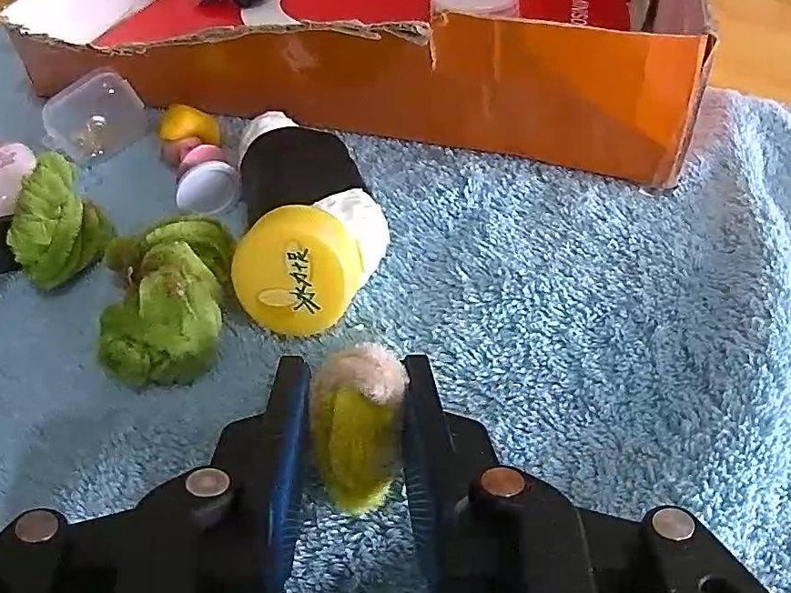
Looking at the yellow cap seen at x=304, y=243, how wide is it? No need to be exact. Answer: about 30 mm
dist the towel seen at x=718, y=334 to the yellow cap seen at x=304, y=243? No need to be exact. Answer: about 107 mm
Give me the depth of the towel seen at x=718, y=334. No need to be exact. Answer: about 120 mm
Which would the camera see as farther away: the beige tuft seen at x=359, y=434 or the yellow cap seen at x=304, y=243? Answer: the yellow cap
